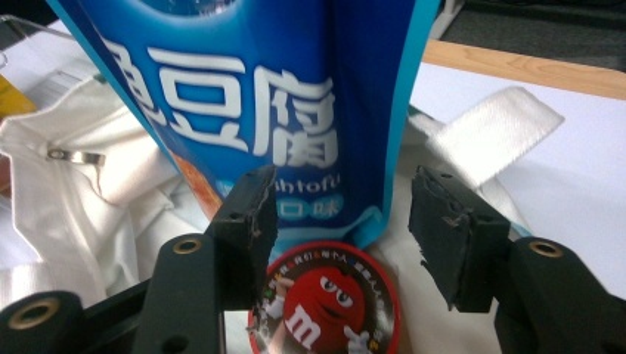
Camera-to-spot at 33,186 range?
Around 7.4 inches

How much farther away does the spot at 532,151 sit than the spot at 16,179?
Around 3.0 inches

So how far is the spot at 33,186 from the spot at 124,279?
Around 3.0 inches

